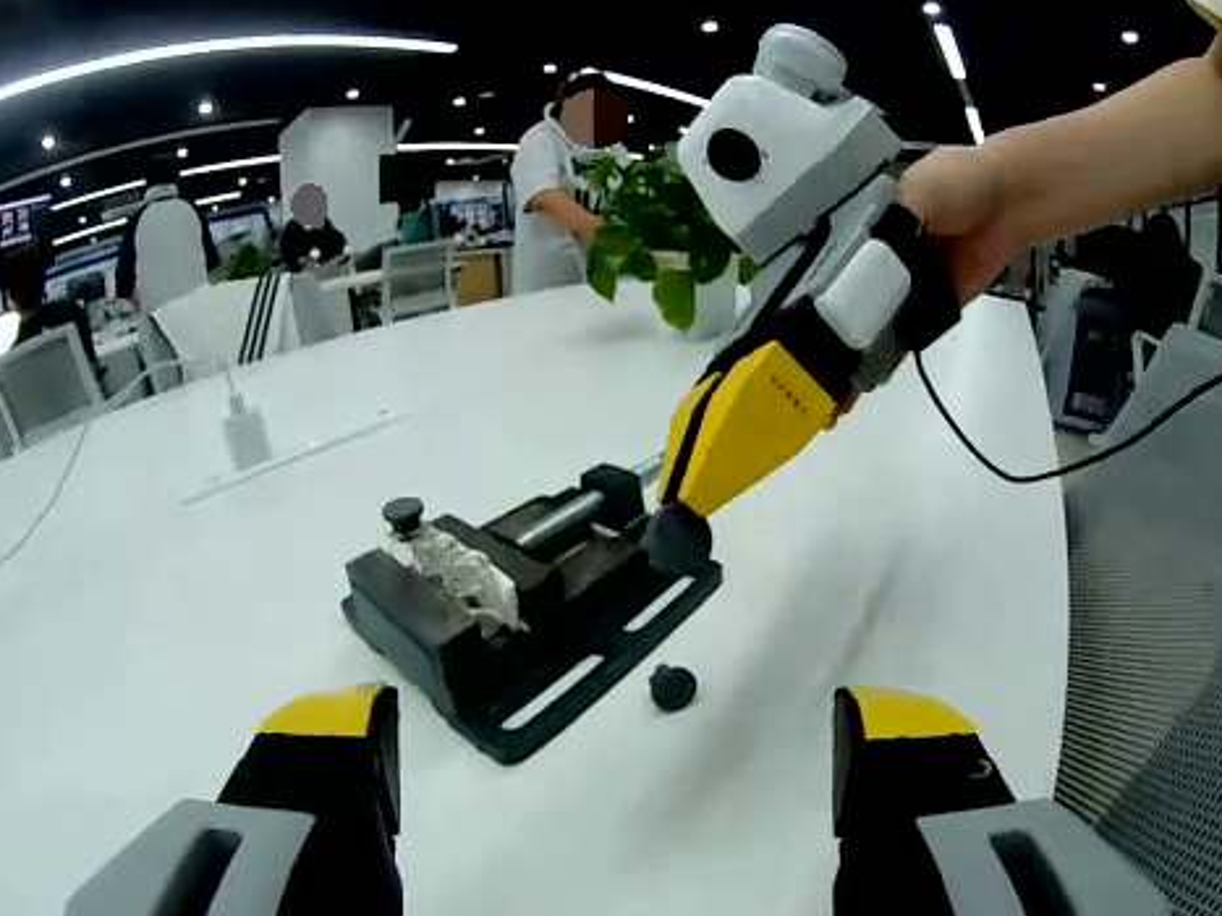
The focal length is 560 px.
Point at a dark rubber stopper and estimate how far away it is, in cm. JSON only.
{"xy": [676, 540], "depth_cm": 13.9}
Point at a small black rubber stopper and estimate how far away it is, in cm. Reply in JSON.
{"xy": [671, 684], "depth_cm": 19.9}
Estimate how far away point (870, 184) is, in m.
0.161
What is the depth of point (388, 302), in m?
3.053
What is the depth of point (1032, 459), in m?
0.379
